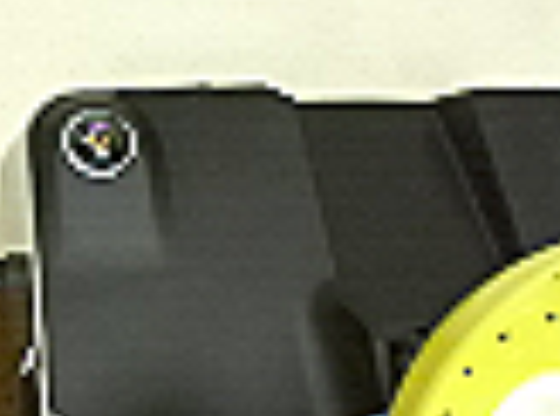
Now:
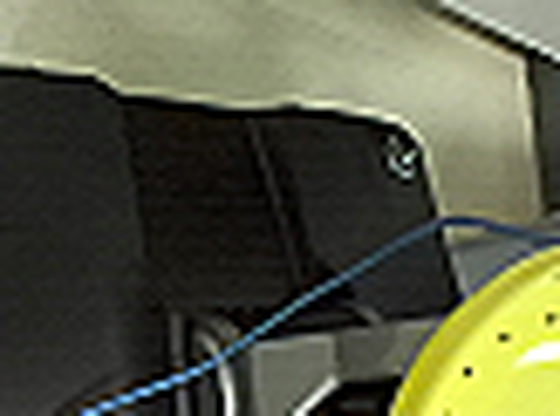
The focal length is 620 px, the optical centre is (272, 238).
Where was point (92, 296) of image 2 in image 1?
[287, 324]
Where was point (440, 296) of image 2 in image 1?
out of view
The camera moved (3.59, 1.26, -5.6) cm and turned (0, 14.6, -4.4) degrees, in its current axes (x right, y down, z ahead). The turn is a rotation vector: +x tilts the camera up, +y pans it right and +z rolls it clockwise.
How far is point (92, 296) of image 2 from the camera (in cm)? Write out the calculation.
Match in image 1: (287, 324)
Lens distortion: small
Corrected for the turn = (287, 324) rotated by (0, -14.6, 4.4) degrees = (120, 321)
Parallax in x = 120 − 92 = 28 px
Pixels from centre = 120 − 272 = -152 px
Depth = (focal length × move right − pixels from centre × move ahead) / parallax = (620 × 3.59 − (-152) × (-5.6)) / 28 = (2225.8 − 851.2) / 28 = 1374.6 / 28 = 49.1 cm
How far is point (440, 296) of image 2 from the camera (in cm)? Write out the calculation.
Match in image 1: out of view, so can't triangulate
Depth by eye ≈ 74.6 cm
